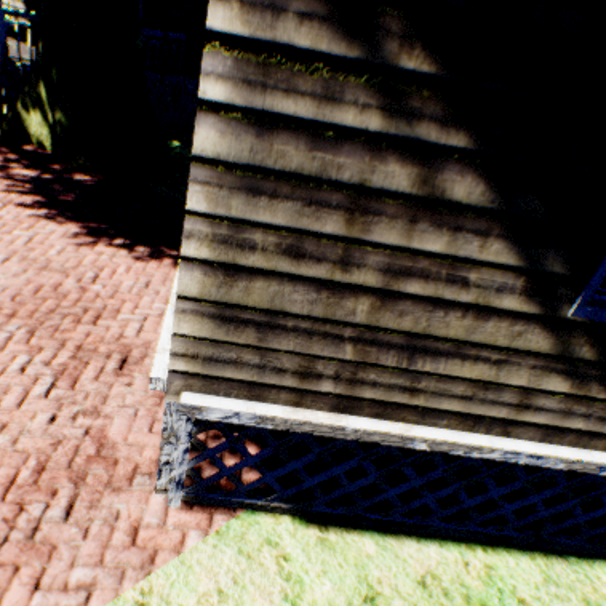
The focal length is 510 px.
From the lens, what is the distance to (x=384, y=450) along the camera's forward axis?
347cm

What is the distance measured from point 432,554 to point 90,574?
96.8 inches

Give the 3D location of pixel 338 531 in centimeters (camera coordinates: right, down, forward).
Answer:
(26, 172, 368)

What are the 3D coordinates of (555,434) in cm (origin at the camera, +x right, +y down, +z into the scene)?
(159, 86, 341)

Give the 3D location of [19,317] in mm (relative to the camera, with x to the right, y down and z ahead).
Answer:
(-2959, 148, 5050)

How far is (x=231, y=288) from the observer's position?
2713mm

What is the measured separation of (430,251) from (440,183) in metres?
0.33

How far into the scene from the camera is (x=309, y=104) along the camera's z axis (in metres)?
2.36

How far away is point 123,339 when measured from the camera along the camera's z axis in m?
5.15

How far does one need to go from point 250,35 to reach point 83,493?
9.74 feet

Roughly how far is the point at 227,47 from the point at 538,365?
7.69 feet

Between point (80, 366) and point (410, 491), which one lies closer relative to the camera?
point (410, 491)

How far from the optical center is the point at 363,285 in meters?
2.78

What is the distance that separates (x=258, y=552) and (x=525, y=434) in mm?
1916

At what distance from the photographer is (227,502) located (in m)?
3.57

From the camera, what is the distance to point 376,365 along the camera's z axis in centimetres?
303

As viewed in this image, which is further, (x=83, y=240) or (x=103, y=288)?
(x=83, y=240)

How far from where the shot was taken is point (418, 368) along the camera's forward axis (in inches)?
121

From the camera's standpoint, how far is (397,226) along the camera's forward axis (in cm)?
266

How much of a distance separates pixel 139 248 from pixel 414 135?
217 inches

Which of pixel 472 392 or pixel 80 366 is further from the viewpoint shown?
pixel 80 366

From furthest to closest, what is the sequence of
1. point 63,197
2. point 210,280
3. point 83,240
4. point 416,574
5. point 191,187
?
1. point 63,197
2. point 83,240
3. point 416,574
4. point 210,280
5. point 191,187

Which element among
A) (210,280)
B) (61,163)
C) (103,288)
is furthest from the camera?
(61,163)
